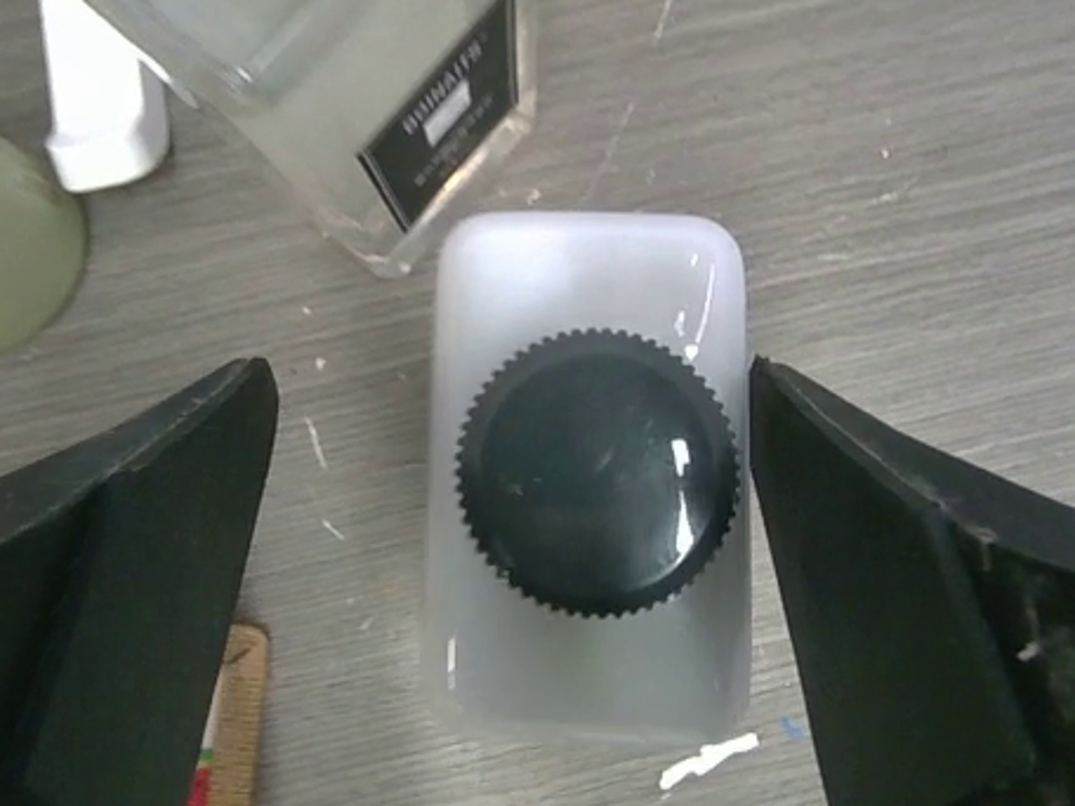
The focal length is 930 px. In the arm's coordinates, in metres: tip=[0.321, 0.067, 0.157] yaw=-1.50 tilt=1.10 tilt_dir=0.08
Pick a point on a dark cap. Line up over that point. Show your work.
Dark cap: at (597, 474)
Where the gripper would land: (506, 382)
Gap right in the image ≈ 0.013 m
Gap up in the image ≈ -0.014 m
Image right, in the arm's axes = (cos(yaw), sin(yaw)) = (cos(-1.50), sin(-1.50)) = (0.071, -0.997)
Image up, in the arm's axes = (-sin(yaw), cos(yaw)) = (0.997, 0.071)
Move = gap right × image right + gap up × image up = 0.013 × (0.071, -0.997) + (-0.014) × (0.997, 0.071) = (-0.013, -0.014) m
Target = tip + move = (0.321, 0.067) + (-0.013, -0.014) = (0.308, 0.053) m
Distance to move = √((-0.013)² + (-0.014)²) = 0.019 m
Lined up to begin with (within 0.02 m)? 0.019 < 0.02, so yes
